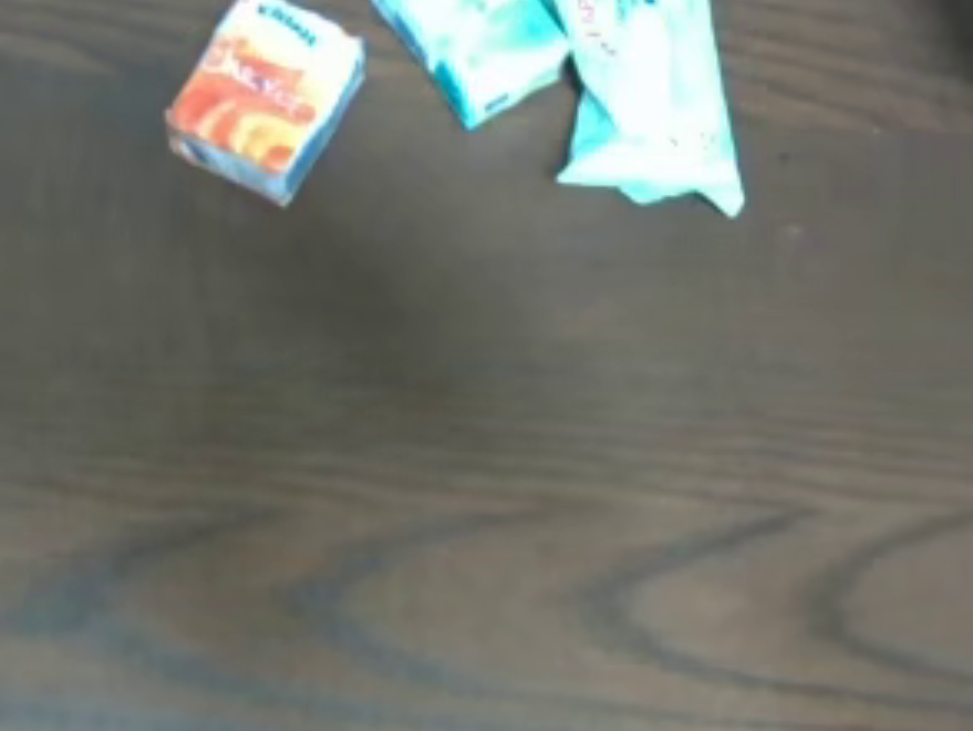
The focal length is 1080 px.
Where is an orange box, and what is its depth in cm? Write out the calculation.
Location: (283, 68)
Edge pixels: (220, 171), (314, 15)
Size in the image = sqrt((314 - 220)^2 + (171 - 15)^2) = 182 px
Actual size ≈ 7.5 cm
Distance from the camera = focal length * actual size / size in the image = 1080 * 7.5 / 182 = 44.5 cm
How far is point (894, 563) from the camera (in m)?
0.46
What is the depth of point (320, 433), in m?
0.42
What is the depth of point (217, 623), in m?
0.40
